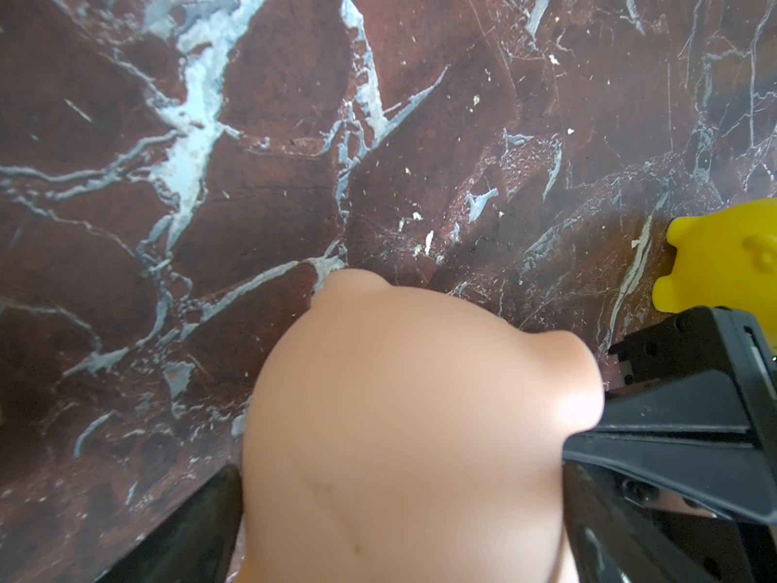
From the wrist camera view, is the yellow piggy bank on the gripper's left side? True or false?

False.

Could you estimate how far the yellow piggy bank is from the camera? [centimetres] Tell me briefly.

19.2 cm, roughly.

